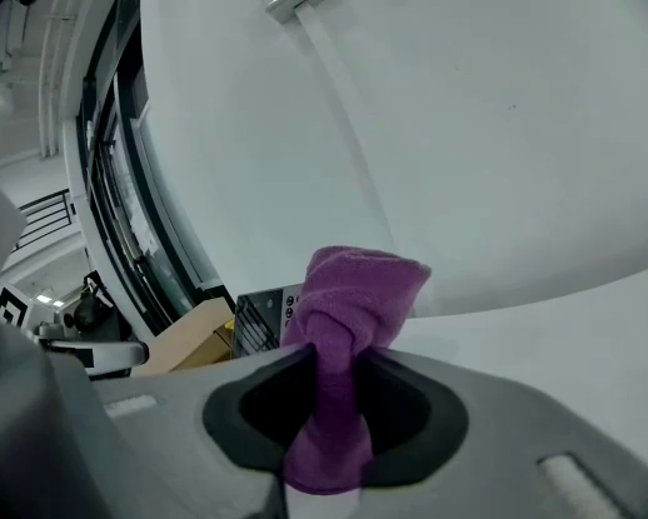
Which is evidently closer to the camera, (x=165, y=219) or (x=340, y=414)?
(x=340, y=414)

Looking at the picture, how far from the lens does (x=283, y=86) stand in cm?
20.1

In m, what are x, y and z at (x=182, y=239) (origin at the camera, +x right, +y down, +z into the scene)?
(-0.930, -0.125, 1.080)

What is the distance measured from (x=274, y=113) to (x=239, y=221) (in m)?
0.188

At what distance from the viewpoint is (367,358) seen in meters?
0.089

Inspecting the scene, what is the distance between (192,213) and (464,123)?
1.538ft

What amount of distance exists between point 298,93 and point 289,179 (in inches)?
4.71

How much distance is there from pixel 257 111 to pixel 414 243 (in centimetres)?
29.1

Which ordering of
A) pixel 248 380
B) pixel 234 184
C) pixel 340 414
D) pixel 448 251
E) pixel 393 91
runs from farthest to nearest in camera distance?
pixel 234 184, pixel 448 251, pixel 393 91, pixel 340 414, pixel 248 380

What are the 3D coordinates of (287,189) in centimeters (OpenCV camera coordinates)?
(-5.5, -10.2, 26.5)

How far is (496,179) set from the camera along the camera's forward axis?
0.497ft

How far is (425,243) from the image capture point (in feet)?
0.706

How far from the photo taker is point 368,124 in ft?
0.614

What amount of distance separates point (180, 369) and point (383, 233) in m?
0.405

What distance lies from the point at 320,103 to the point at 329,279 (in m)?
0.227

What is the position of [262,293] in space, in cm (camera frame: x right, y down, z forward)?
(-7.2, 3.9, 21.4)

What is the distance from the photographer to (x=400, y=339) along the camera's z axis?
0.199 metres

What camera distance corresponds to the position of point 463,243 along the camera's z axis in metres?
0.195

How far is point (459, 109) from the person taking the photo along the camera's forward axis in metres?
0.139

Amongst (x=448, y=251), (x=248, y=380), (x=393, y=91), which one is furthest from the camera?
(x=448, y=251)

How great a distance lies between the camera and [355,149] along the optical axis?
206 mm

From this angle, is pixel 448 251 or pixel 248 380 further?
pixel 448 251

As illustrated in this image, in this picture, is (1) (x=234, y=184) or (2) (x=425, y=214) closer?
(2) (x=425, y=214)
